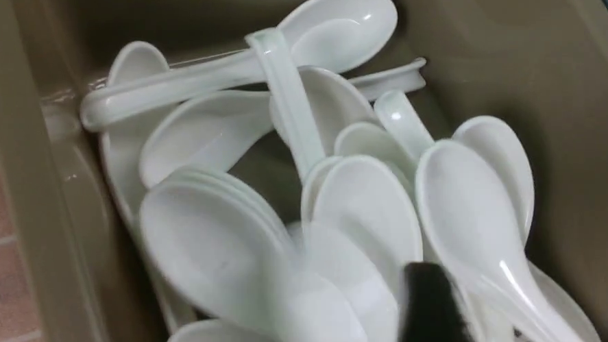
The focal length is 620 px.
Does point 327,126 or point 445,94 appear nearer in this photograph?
point 327,126

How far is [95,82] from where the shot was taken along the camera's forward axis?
0.866ft

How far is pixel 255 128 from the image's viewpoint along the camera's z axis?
24.8 cm

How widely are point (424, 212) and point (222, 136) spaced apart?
0.273ft

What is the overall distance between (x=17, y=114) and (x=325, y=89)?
11.5 centimetres

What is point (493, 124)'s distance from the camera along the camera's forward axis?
0.784 feet

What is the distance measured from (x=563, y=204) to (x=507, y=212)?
5.6 cm

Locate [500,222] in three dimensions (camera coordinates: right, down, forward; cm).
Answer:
(7.4, 1.9, 23.7)

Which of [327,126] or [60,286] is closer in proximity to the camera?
[60,286]

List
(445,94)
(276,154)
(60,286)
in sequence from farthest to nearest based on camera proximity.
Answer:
1. (445,94)
2. (276,154)
3. (60,286)

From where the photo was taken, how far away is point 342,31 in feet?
0.923

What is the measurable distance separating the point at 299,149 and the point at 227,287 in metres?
0.056

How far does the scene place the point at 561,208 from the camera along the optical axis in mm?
277

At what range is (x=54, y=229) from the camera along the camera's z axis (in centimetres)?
15.8

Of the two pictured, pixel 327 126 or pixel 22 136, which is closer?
pixel 22 136

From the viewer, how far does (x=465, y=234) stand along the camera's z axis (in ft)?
0.766

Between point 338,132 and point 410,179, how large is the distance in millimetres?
33

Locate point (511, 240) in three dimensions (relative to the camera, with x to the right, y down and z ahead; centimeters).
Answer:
(7.8, 2.6, 23.5)

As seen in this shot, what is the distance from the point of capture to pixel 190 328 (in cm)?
20.8

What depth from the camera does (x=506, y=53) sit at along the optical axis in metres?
0.274

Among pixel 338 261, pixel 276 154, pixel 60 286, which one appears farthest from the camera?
pixel 276 154

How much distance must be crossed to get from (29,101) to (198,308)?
9.3 centimetres

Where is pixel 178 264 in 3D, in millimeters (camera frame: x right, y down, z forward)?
(-43, 32, 214)
